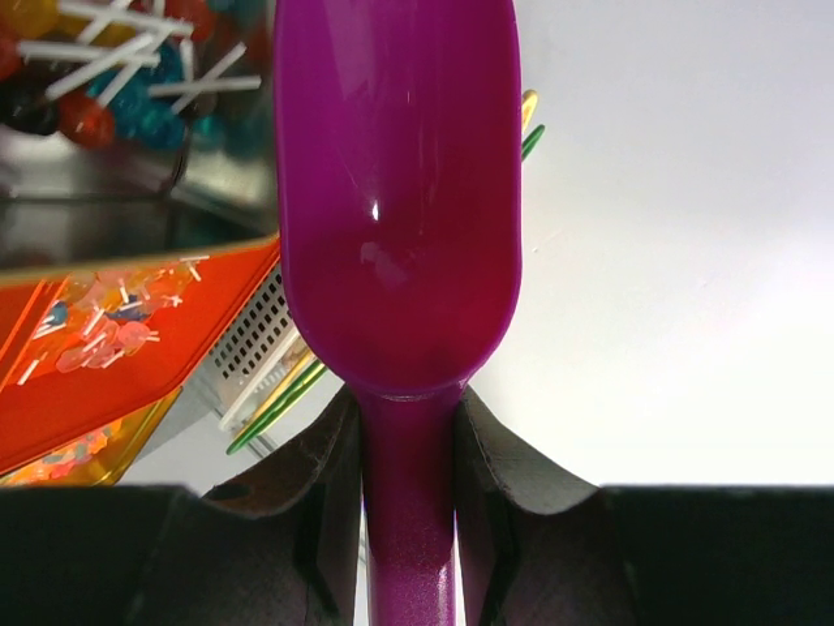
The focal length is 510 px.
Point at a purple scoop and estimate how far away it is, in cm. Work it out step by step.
Position in the image: (398, 91)
Opposite edges: (293, 313), (511, 313)
Size in the image = 511 - 293 = 218 px
Physical size ≈ 5.0 cm
Depth = focal length * physical size / size in the image = 510 * 5.0 / 218 = 11.7 cm
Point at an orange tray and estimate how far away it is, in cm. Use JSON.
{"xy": [47, 411], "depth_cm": 33.9}
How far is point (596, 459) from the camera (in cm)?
64.5
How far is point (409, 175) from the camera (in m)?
0.118
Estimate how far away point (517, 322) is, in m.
0.620
